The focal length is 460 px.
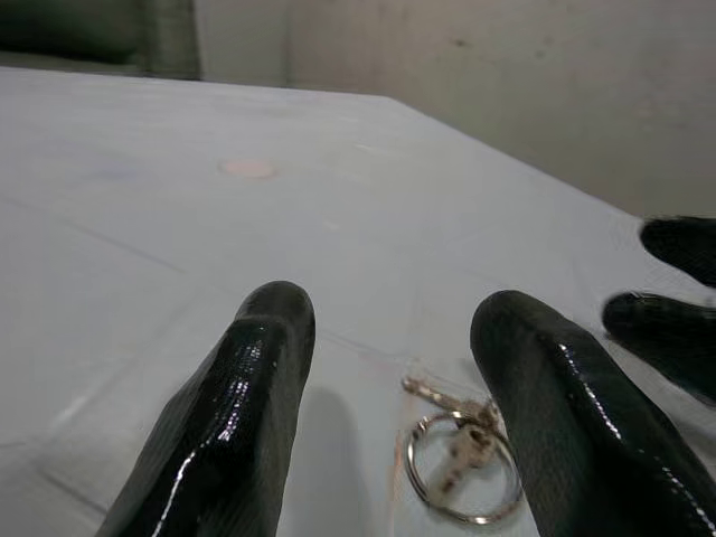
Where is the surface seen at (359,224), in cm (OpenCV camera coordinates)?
(-0.3, -3.1, 32.8)

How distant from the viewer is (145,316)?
0.654 ft

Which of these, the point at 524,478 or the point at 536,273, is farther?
the point at 536,273

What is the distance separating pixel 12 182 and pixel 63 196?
3.8 cm

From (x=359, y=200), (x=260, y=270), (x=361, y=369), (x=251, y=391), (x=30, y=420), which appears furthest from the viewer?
(x=359, y=200)

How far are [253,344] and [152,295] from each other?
165 millimetres

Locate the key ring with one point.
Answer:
(463,459)

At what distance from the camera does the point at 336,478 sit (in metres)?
0.145

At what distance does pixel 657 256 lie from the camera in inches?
8.53

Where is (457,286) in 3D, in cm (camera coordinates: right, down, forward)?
(5.5, 1.2, 27.1)

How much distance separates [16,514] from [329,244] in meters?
0.202

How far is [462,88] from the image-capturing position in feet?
3.039

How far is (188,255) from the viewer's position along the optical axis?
0.821ft

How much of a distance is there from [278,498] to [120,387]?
11.8cm

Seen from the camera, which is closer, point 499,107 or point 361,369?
point 361,369

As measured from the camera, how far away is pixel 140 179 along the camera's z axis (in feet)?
1.091

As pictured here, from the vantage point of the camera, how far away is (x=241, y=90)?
27.68 inches

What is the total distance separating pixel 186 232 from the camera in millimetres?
273
